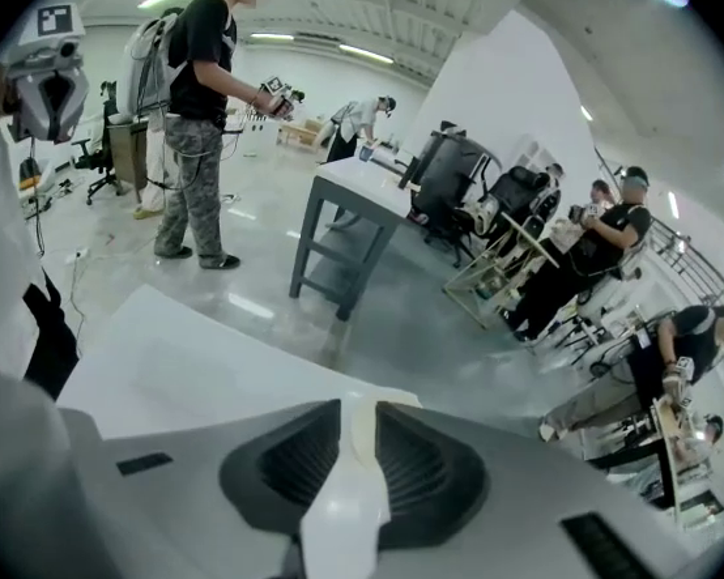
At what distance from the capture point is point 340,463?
161mm

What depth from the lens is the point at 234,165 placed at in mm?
2231

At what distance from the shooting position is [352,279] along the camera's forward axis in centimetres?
127.6

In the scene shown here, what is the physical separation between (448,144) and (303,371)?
2.544 meters

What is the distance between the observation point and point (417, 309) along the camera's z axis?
1156mm

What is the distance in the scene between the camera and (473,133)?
2404mm

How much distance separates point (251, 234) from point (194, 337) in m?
1.540

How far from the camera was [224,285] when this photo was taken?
3.523 ft

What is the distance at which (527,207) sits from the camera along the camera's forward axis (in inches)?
62.84

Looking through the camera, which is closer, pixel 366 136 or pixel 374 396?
pixel 374 396

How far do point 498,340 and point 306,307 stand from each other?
1408mm

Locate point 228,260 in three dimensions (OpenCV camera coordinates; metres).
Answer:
(-0.881, -0.201, 1.155)

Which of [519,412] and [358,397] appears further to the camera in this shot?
[519,412]

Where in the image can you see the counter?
(161, 361)

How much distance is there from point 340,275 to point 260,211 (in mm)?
1162

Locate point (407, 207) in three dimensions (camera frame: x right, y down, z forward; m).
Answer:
(0.187, -0.345, 0.788)

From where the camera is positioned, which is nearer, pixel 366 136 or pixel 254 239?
pixel 254 239

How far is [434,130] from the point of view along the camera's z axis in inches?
76.74
